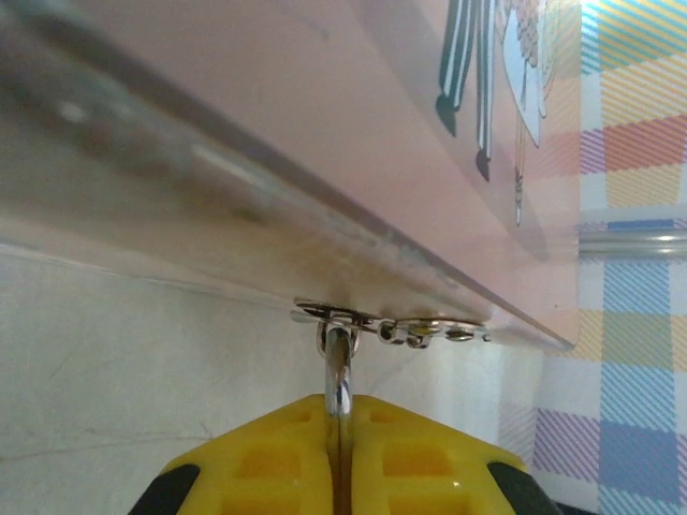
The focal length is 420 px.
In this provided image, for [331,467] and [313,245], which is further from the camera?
[331,467]

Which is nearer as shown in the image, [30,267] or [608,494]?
[30,267]

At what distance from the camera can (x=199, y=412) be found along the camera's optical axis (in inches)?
4.72

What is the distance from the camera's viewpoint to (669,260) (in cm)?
67.6

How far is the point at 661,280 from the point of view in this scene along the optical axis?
666 mm

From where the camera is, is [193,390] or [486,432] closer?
[193,390]

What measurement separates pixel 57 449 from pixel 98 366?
18 millimetres

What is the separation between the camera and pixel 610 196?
64.8 cm

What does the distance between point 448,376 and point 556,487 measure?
45.5cm

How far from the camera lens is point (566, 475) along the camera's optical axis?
23.44 inches

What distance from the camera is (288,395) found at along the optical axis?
152mm

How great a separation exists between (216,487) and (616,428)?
0.714 meters

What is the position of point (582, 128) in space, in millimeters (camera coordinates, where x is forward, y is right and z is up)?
(554, 325, 174)

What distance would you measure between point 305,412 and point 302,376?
0.262 feet

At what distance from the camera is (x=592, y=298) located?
2.312ft

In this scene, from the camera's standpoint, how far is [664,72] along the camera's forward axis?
464 mm

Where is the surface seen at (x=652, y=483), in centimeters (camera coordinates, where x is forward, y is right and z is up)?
(55.0, 41.4, -29.5)
